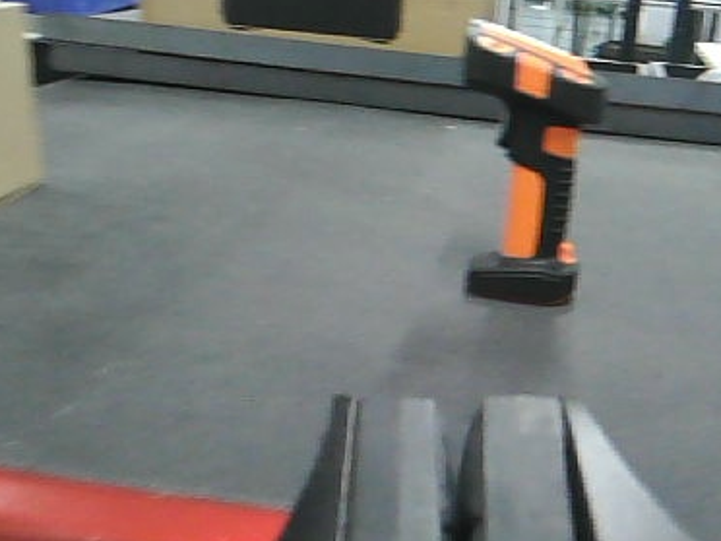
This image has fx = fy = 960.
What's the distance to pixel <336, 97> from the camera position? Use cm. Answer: 125.2
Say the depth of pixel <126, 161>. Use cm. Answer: 93.6
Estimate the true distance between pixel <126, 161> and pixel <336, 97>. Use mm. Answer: 388
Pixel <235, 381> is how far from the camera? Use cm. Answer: 53.2
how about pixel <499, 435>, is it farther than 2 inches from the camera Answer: Yes.
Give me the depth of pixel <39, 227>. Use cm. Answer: 74.2
